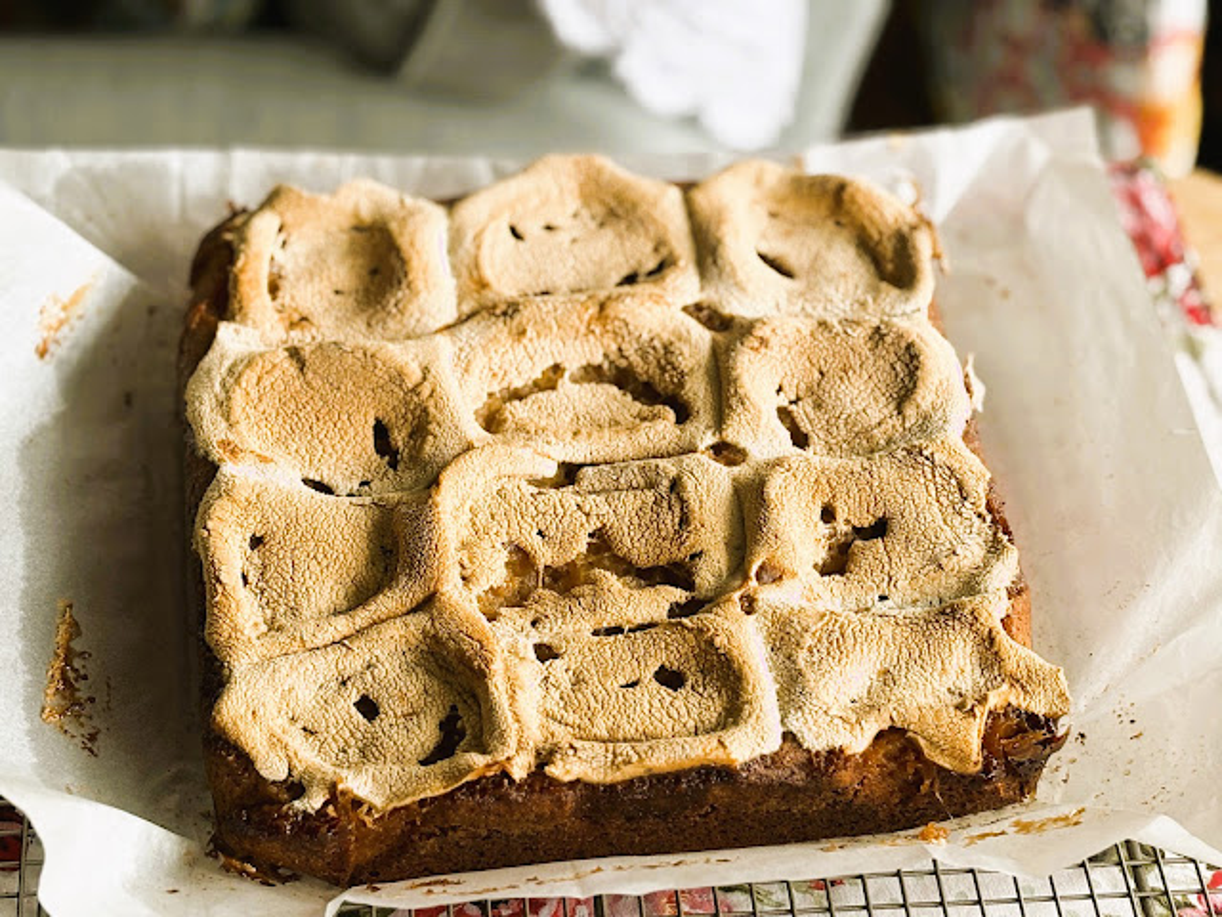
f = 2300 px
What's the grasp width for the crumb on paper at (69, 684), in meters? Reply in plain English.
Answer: The width across the crumb on paper at (69, 684) works out to 0.011m.
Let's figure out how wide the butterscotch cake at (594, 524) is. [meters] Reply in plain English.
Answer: The butterscotch cake at (594, 524) is roughly 0.198m across.
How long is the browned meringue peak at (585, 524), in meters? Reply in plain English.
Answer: At full length, the browned meringue peak at (585, 524) measures close to 0.070m.
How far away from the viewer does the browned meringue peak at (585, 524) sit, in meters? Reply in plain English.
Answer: The range from the camera to the browned meringue peak at (585, 524) is 0.549m.
